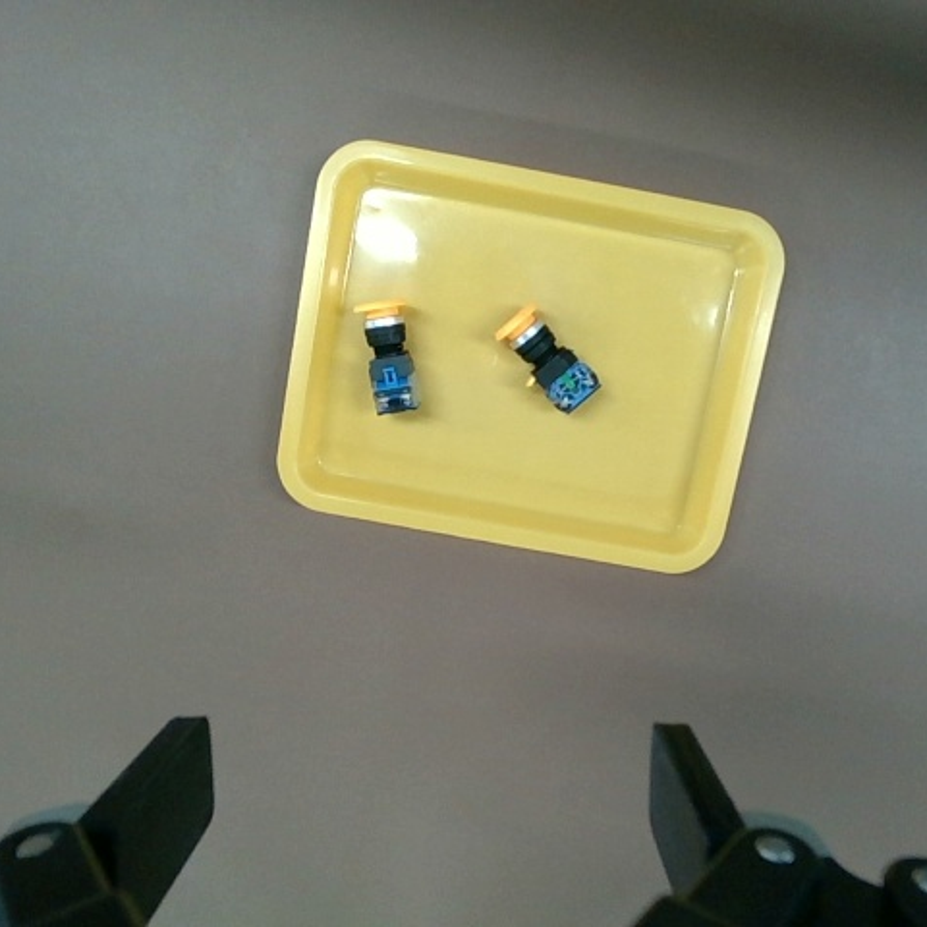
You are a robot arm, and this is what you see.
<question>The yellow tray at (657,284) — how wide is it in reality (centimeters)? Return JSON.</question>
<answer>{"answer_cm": 33.2}</answer>
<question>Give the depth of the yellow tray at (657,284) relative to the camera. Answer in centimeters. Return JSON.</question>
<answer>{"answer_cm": 55.5}</answer>
